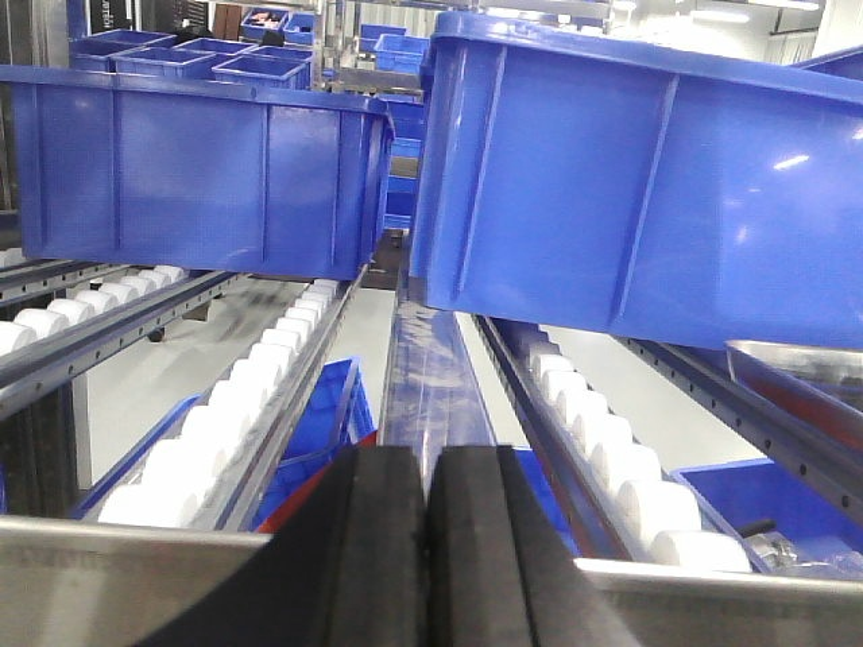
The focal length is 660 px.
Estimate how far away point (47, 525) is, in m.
0.161
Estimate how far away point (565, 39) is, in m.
0.367
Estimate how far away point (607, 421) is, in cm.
33.0
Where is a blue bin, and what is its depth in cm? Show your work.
Pixel: (634, 189)
Edges: (626, 334), (668, 49)
Size in the image = √((668 - 626)² + (334 - 49)²) = 288 px
Physical size ≈ 17.8 cm
Depth = focal length × physical size / size in the image = 660 × 17.8 / 288 = 40.8 cm
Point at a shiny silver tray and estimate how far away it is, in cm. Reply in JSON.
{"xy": [780, 364], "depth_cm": 41.4}
